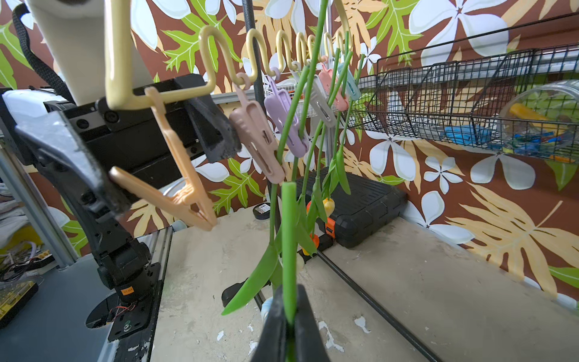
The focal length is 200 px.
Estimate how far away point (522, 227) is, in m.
0.42
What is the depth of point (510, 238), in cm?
44.0
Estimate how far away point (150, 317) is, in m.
0.44
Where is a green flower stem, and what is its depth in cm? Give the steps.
Position in the image: (288, 187)
Edges: (289, 182), (289, 324)
Apparent size = 324 - 182 = 142 px
Actual size: about 4.7 cm
Distance = focal length * actual size / apparent size = 200 * 4.7 / 142 = 6.6 cm
